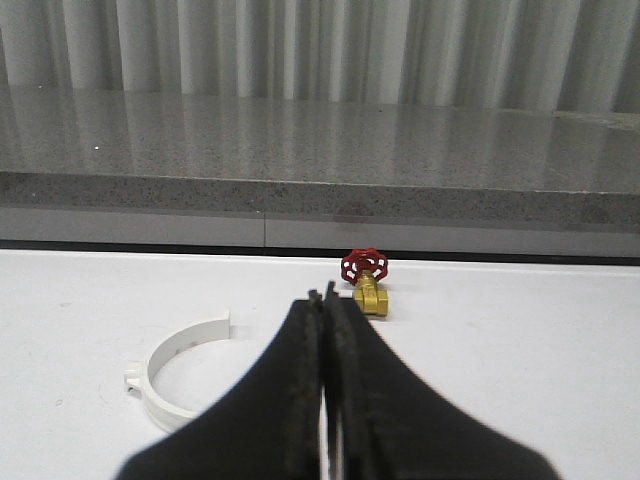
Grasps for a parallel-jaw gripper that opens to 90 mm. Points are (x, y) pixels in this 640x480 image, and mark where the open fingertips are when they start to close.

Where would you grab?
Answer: [[127, 358], [197, 356]]

